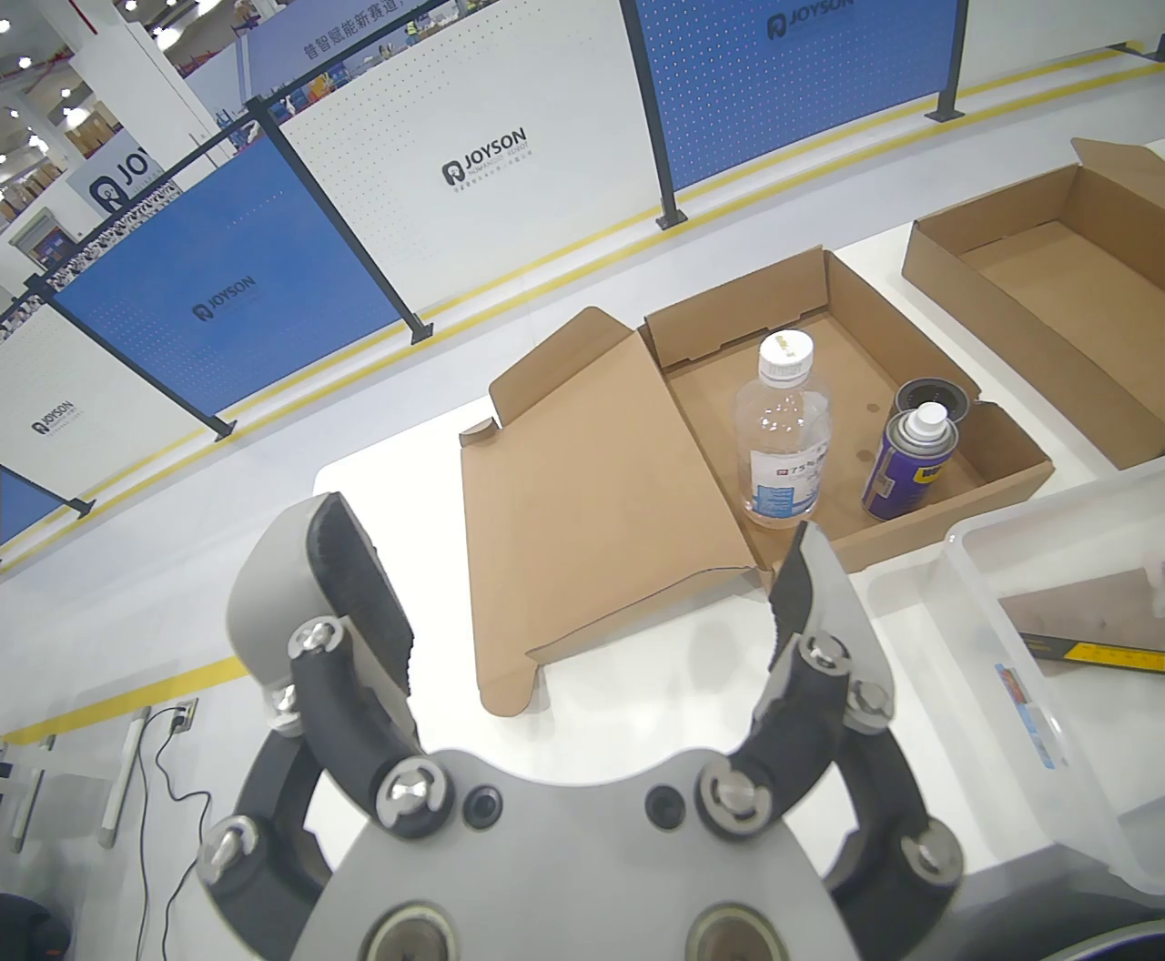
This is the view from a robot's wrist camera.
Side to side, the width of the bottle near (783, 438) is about 6.2 cm.
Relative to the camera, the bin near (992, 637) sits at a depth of 22.6 cm.
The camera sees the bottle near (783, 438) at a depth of 28.9 cm.
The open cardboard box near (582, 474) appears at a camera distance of 44.4 cm.
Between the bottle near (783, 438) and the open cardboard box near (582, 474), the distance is 20.3 cm.
